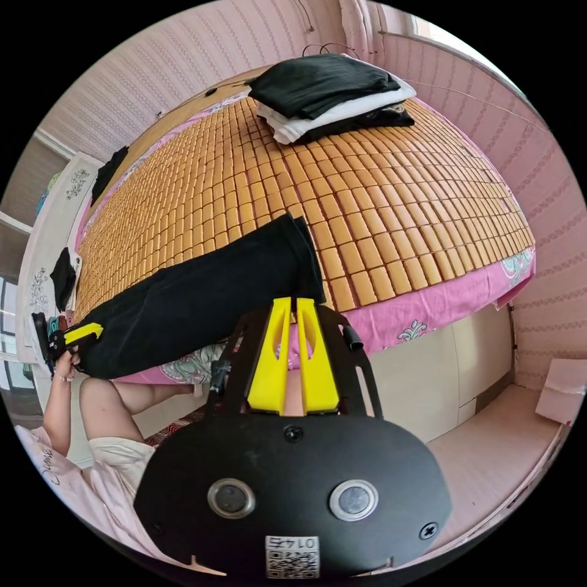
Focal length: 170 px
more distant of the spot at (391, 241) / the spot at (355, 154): spot at (355, 154)
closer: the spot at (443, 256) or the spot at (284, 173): spot at (443, 256)
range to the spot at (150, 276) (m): 0.22
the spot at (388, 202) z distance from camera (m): 0.17
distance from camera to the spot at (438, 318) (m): 0.16
